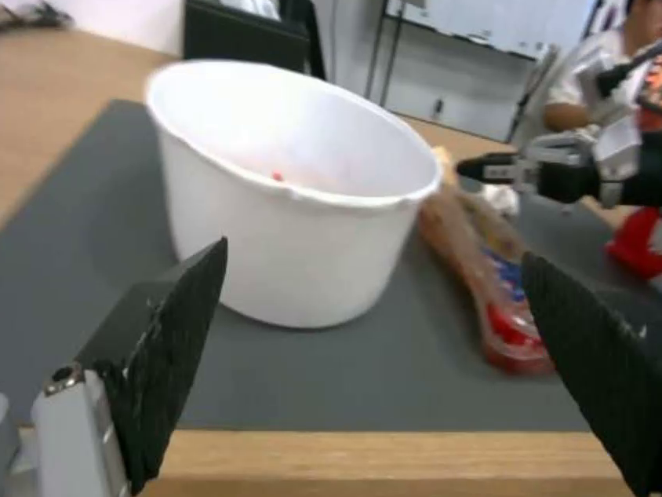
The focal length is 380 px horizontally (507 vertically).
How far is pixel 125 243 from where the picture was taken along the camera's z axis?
301 millimetres

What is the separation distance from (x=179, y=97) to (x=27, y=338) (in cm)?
17.8

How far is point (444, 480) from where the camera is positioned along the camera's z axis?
0.729ft

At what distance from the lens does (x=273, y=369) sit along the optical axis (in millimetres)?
248

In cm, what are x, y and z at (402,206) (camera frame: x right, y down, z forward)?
(4.7, -2.0, 24.9)

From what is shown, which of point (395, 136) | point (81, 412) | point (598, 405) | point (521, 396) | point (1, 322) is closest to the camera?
point (81, 412)

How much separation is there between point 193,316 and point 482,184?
17.81 inches

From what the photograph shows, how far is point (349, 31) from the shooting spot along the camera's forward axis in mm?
2821

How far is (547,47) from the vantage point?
9.802 feet

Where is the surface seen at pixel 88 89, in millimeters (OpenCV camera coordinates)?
(-321, -158, 514)

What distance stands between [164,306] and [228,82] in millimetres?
317

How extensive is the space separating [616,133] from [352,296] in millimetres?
310

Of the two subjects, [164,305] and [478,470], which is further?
[478,470]

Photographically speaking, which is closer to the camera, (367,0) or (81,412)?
(81,412)

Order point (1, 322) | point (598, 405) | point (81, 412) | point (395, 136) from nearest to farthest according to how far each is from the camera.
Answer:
point (81, 412) < point (598, 405) < point (1, 322) < point (395, 136)

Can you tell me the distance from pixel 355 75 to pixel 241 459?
2967 mm

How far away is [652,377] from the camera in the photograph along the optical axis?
0.074 m

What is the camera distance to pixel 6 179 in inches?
12.91

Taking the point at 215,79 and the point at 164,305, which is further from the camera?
the point at 215,79

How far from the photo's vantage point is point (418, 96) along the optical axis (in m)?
3.099

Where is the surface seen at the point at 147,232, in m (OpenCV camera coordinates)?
(-0.151, -0.010, 0.318)

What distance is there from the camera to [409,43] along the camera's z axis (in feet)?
9.607

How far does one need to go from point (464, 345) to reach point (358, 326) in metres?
0.091
